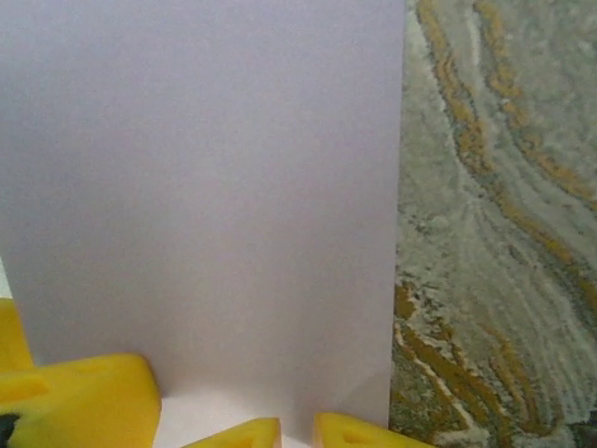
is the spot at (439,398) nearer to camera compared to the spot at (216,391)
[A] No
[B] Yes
B
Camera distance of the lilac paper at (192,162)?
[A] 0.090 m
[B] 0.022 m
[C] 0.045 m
A
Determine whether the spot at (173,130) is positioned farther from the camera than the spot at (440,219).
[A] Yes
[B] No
A
